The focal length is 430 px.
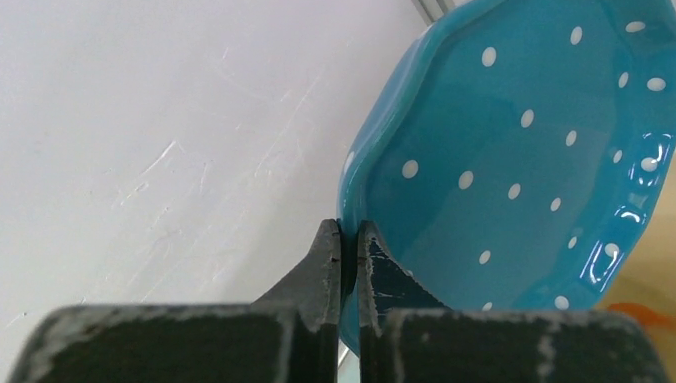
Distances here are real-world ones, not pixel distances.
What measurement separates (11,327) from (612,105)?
46.9 cm

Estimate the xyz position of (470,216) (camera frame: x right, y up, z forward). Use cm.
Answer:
(5.8, -1.1, 18.5)

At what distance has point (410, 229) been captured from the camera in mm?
170

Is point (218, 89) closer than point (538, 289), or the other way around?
point (538, 289)

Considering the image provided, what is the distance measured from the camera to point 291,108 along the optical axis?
1.548 feet

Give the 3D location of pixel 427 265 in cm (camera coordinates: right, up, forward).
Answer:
(3.8, -3.1, 18.2)

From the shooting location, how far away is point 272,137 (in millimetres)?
471

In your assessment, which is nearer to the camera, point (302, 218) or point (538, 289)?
point (538, 289)

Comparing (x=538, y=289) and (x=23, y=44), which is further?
(x=23, y=44)

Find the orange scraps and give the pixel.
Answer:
(646, 315)

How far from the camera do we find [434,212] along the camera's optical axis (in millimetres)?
174

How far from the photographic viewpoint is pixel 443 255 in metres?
0.185

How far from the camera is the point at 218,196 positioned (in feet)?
1.491

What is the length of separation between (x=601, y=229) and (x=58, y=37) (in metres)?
0.384

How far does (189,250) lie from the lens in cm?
45.7

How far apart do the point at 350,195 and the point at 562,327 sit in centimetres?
9.6

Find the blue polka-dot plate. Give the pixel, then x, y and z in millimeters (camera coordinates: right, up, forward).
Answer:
(531, 155), at (87, 16, 188)

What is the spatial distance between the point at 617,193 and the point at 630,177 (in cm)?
1.0

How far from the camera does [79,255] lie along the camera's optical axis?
38.8 centimetres
